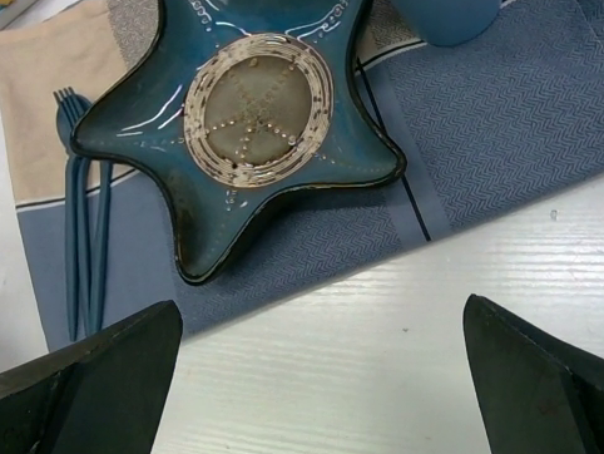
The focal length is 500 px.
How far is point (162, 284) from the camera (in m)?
0.321
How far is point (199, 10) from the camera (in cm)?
32.5
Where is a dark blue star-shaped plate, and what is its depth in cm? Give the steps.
Pixel: (239, 113)
Endpoints: (110, 158), (360, 25)
Span in the image = √((360 - 110)² + (158 - 25)²) = 283 px
Real span ≈ 17.5 cm
Distance from the camera = focal length · real span / span in the image = 500 · 17.5 / 283 = 30.9 cm
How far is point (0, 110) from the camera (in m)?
0.367
